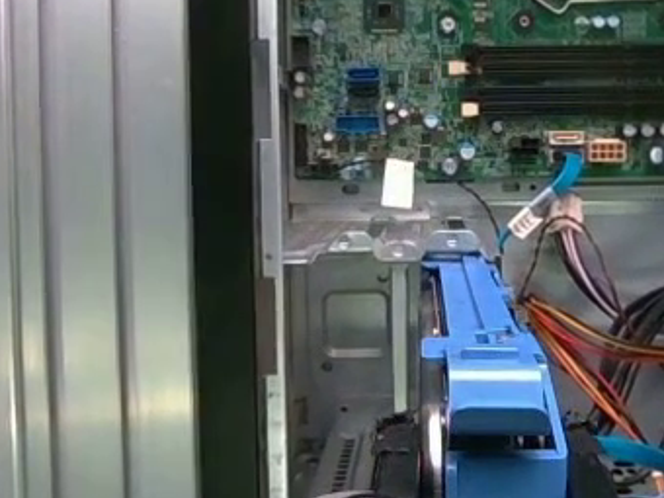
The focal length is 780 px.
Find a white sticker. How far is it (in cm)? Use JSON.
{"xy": [397, 172], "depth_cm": 34.8}
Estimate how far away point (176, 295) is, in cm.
41.7
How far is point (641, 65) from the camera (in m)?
0.39
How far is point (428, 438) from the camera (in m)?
0.14
